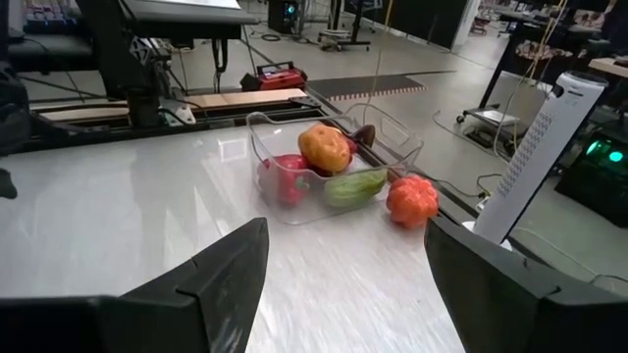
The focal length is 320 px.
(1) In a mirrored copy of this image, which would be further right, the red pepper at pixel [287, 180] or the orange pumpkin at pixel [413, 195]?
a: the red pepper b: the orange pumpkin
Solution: a: the red pepper
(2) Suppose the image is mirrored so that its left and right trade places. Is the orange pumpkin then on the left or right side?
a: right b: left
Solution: b: left
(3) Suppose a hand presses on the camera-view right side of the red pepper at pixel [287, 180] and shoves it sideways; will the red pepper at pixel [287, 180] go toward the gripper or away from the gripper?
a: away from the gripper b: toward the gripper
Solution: a: away from the gripper
